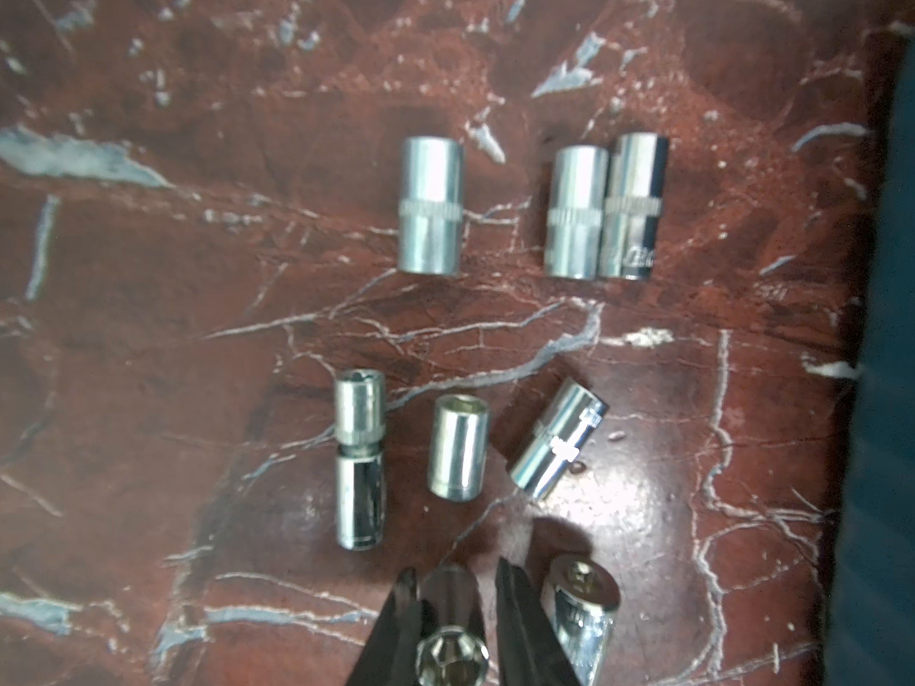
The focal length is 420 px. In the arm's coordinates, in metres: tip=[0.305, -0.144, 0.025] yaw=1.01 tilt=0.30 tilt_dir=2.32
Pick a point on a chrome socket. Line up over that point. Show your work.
Chrome socket: at (573, 416)
Spot straight below the gripper: (460, 584)
Error right in the image: about 0.024 m
Error up in the image: about 0.037 m
Image right, in the arm's axes = (cos(yaw), sin(yaw)) = (cos(1.01), sin(1.01)) = (0.532, 0.847)
Image up, in the arm's axes = (-sin(yaw), cos(yaw)) = (-0.847, 0.532)
Move = error right * image right + error up * image up = 0.024 * (0.532, 0.847) + 0.037 * (-0.847, 0.532) = (-0.019, 0.040) m
Goal = tip + move = (0.305, -0.144) + (-0.019, 0.040) = (0.286, -0.104) m
Length of the move = sqrt((-0.019)^2 + 0.040^2) = 0.044 m
Lined up before the move (within 0.02 m)? 0.044 >= 0.02, so no
